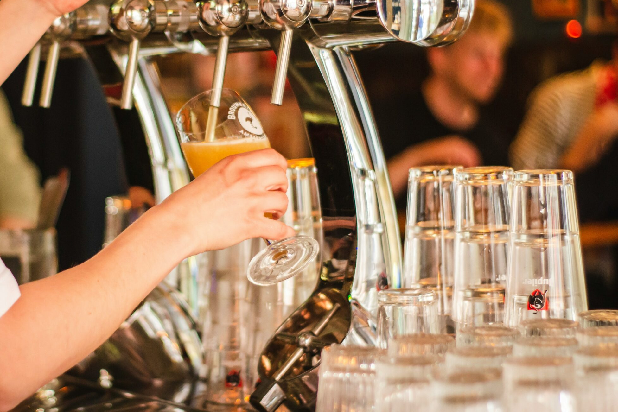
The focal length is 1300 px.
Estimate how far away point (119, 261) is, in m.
1.04
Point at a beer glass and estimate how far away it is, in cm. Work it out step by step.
Pixel: (230, 140)
Opposite edges: (199, 95), (291, 275)
Span in pixels = √((291 - 199)² + (275 - 95)²) = 202 px
Physical span ≈ 17.9 cm
Depth = focal length × physical span / span in pixels = 1300 × 17.9 / 202 = 115.2 cm
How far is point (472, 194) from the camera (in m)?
1.11
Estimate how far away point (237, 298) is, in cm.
122.6
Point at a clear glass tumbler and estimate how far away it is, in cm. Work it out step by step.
Pixel: (430, 234)
Opposite edges: (429, 166), (442, 324)
Span in pixels = √((442 - 429)² + (324 - 166)²) = 159 px
Physical span ≈ 13.9 cm
Depth = focal length × physical span / span in pixels = 1300 × 13.9 / 159 = 113.6 cm
